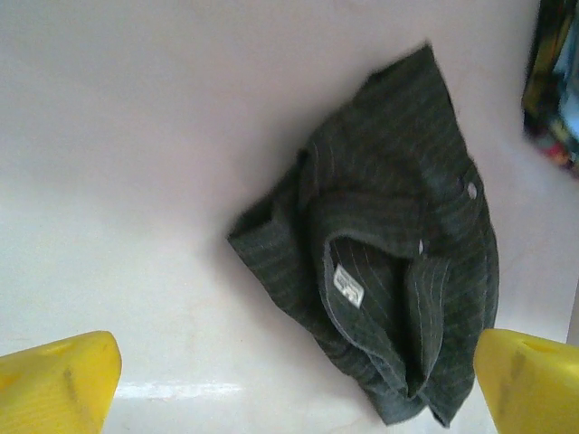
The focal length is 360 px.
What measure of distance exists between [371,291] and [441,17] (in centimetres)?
27.7

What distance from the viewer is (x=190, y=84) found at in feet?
0.70

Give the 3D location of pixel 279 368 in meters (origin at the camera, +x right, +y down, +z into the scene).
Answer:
(-0.008, 0.114, 0.267)

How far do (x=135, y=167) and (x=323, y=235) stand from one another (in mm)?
114

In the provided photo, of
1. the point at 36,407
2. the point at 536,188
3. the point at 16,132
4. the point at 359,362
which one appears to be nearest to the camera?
the point at 36,407

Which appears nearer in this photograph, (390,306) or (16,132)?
(16,132)

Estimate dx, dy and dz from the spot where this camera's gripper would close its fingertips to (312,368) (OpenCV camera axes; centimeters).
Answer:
(1.7, 8.8, 19.2)

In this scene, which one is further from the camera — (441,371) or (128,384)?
(441,371)

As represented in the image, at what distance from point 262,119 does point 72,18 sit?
11.7 cm

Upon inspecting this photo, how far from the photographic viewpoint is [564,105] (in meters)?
0.42

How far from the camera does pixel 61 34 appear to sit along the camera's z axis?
174 millimetres

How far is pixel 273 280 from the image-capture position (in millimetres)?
228

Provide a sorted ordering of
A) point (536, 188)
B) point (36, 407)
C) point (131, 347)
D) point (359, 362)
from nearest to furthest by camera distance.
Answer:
point (36, 407), point (131, 347), point (359, 362), point (536, 188)

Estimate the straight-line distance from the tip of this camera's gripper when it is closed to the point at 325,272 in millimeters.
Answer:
120

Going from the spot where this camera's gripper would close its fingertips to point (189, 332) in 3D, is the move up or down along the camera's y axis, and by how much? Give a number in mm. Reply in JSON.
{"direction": "down", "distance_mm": 38}

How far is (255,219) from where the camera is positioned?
0.787ft

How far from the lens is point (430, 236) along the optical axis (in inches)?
11.69

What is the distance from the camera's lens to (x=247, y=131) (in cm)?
23.6

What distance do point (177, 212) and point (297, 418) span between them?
19.1cm

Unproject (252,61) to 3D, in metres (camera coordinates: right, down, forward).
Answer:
(-0.025, -0.102, 0.235)

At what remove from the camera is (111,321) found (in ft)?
0.65

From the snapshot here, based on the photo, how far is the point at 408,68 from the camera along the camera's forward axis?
27.6cm

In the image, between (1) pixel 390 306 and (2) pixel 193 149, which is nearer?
(2) pixel 193 149

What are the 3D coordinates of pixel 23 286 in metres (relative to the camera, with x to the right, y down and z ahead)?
(-0.131, 0.034, 0.174)

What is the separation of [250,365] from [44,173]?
0.577ft

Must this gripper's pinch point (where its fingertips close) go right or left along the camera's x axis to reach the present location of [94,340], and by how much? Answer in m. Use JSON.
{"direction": "left", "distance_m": 0.049}
